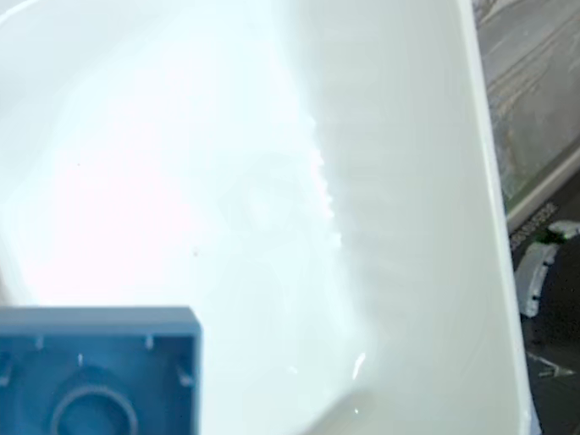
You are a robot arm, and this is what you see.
- Of pixel (154,355) and pixel (264,291), is the latter farther from the camera?
- yes
- Tell me the distance from the camera to pixel (31,33). Round it.
- about 17 centimetres
- How far off is the blue brick located at (91,382) from whoever took this picture? Round it.
- about 8 centimetres
